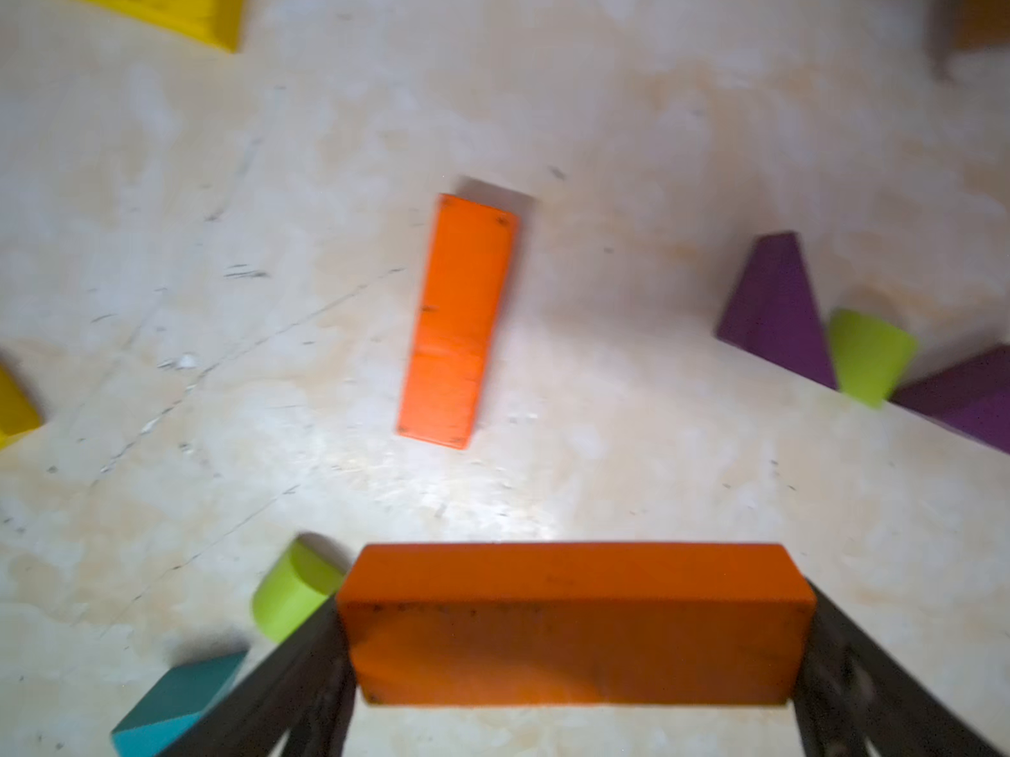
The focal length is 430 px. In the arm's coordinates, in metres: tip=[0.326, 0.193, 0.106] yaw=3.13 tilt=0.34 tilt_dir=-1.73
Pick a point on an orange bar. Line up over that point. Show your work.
Orange bar: at (570, 646)
Spot straight below the gripper: (555, 614)
Gap right in the image ≈ 0.002 m
Gap up in the image ≈ 0.002 m
Image right, in the arm's axes = (cos(yaw), sin(yaw)) = (cos(3.13), sin(3.13)) = (-1.000, 0.012)
Image up, in the arm's axes = (-sin(yaw), cos(yaw)) = (-0.012, -1.000)
Move = gap right · image right + gap up · image up = 0.002 · (-1.000, 0.012) + 0.002 · (-0.012, -1.000) = (-0.002, -0.002) m
Target = tip + move = (0.326, 0.193) + (-0.002, -0.002) = (0.324, 0.191) m
Distance to move = √((-0.002)² + (-0.002)²) = 0.003 m
Already lined up (within 0.02 m)? 0.003 < 0.02, so yes
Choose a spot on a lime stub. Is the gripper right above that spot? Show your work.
Lime stub: at (872, 357)
Spot straight below the gripper: (555, 614)
Gap right in the image ≈ 0.130 m
Gap up in the image ≈ 0.045 m
Image right, in the arm's axes = (cos(yaw), sin(yaw)) = (cos(3.13), sin(3.13)) = (-1.000, 0.012)
Image up, in the arm's axes = (-sin(yaw), cos(yaw)) = (-0.012, -1.000)
Move = gap right · image right + gap up · image up = 0.130 · (-1.000, 0.012) + 0.045 · (-0.012, -1.000) = (-0.131, -0.043) m
Target = tip + move = (0.326, 0.193) + (-0.131, -0.043) = (0.195, 0.150) m
Distance to move = √((-0.131)² + (-0.043)²) = 0.138 m
Lined up (within 0.02 m)? 0.138 ≥ 0.02, so no
